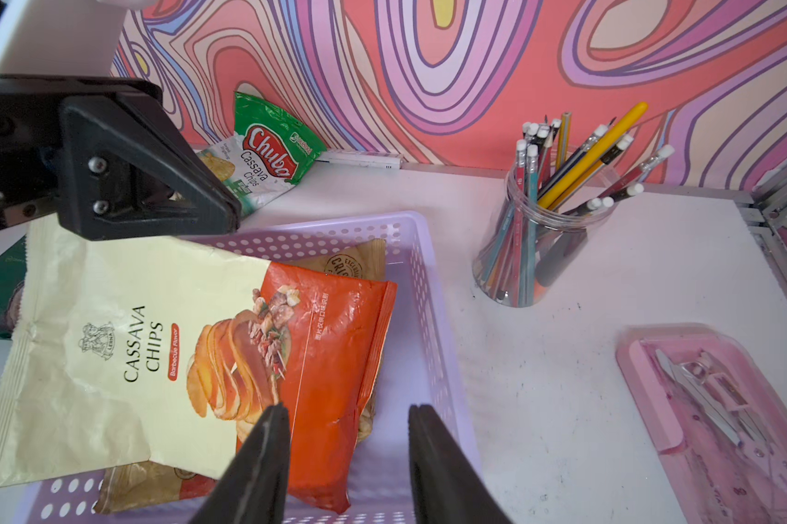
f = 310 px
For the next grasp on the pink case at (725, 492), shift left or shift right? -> right
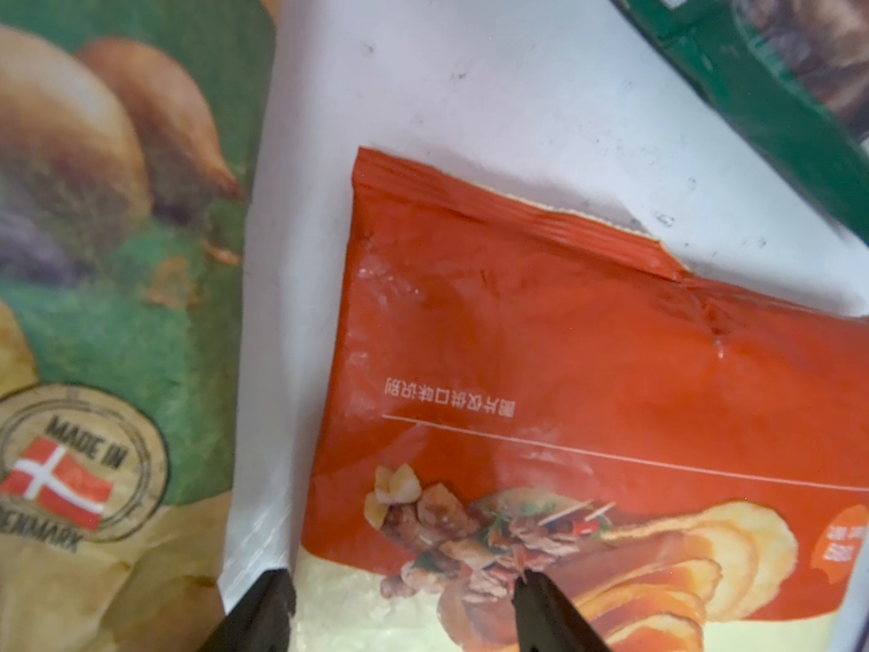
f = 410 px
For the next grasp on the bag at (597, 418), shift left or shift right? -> right
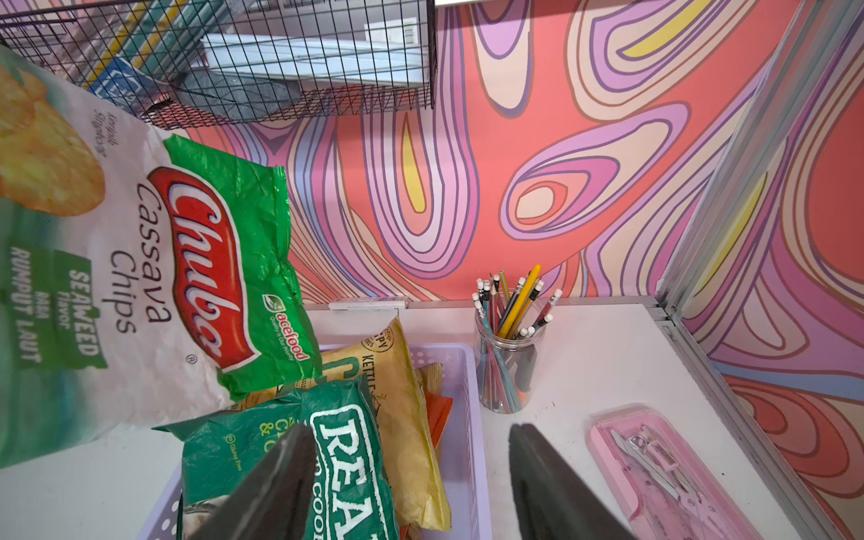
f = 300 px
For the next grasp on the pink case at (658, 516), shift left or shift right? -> right
